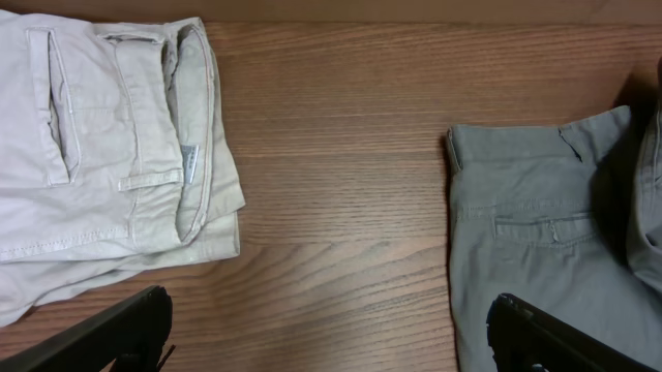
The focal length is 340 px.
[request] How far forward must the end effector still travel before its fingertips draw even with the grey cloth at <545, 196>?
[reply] Estimated 242 millimetres.
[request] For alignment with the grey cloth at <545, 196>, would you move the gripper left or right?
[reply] Right for the grey cloth at <545, 196>.
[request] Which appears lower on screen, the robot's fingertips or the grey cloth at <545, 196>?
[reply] The robot's fingertips are lower in the image.
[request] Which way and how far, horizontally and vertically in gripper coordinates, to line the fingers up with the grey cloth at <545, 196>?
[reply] It's 226 millimetres to the right and 93 millimetres down.
